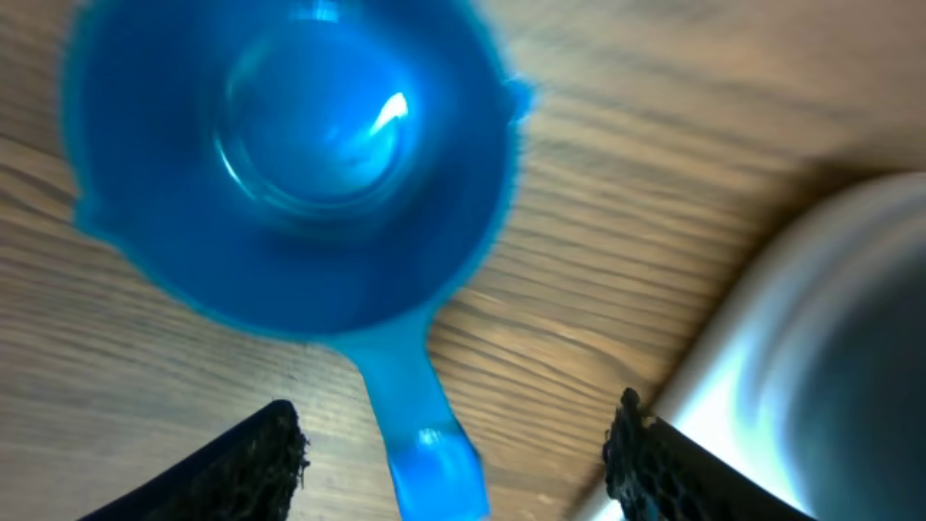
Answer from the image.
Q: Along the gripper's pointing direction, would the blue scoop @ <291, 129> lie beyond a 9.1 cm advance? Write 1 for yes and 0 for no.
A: 0
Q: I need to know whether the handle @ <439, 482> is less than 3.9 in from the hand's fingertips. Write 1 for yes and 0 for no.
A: 1
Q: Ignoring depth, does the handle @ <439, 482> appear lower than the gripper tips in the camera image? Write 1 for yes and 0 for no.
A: 1
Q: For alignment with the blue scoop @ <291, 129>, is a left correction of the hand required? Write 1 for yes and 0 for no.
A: 1
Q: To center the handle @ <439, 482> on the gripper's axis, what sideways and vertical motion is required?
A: left by 0.6 cm; down by 4.1 cm
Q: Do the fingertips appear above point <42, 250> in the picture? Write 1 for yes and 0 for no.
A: 0
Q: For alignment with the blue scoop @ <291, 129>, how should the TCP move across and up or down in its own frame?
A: left by 4.8 cm; up by 4.7 cm
